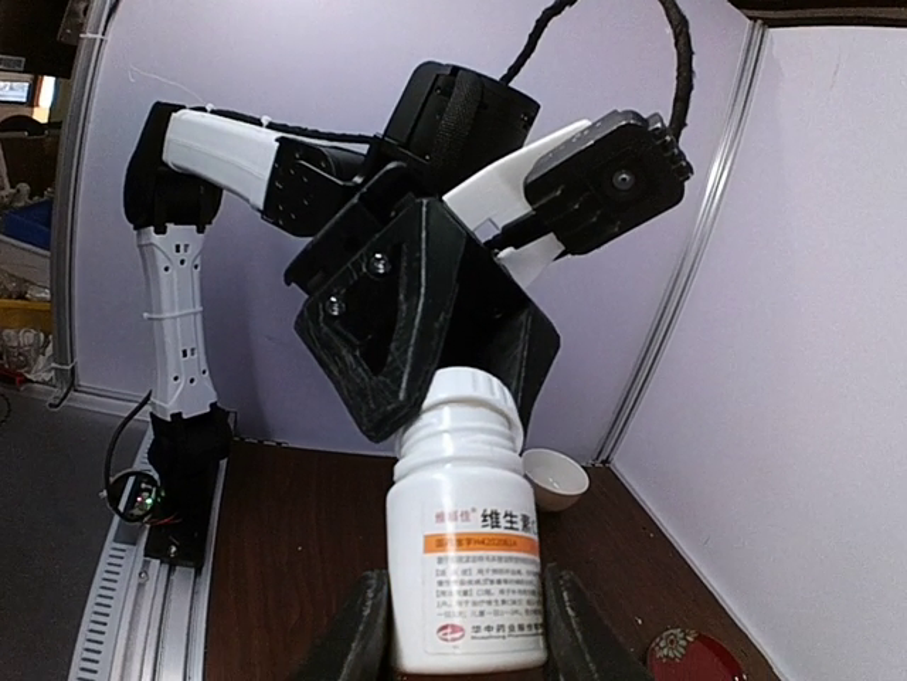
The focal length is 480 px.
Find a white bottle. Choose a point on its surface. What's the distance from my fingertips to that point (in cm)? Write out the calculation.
Where the fingertips would meet: pixel (468, 594), depth ≈ 9.2 cm
White bottle: pixel (461, 510), depth ≈ 8.8 cm
Forward = object depth - fingertip depth = 8.8 - 9.2 = -0.4 cm
Right of the fingertips ≈ -0.1 cm
Down from the fingertips ≈ -2.2 cm
Straight-line distance = sqrt(forward^2 + right^2 + down^2) = sqrt((-0.4)^2 + (-0.1)^2 + (-2.2)^2) = 2.2 cm
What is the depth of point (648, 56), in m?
0.652
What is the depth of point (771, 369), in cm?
64.6
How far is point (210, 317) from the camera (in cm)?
63.9
